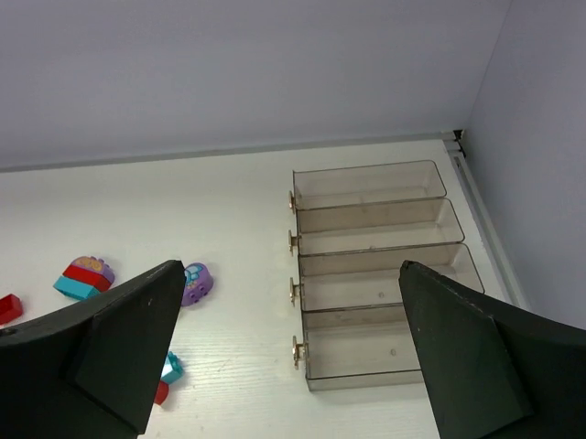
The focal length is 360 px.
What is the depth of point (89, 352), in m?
0.083
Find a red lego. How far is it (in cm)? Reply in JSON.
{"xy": [90, 278], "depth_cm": 52.8}
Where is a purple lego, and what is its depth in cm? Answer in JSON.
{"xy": [198, 278], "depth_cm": 51.1}
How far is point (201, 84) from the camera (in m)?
0.628
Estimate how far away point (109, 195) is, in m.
0.674
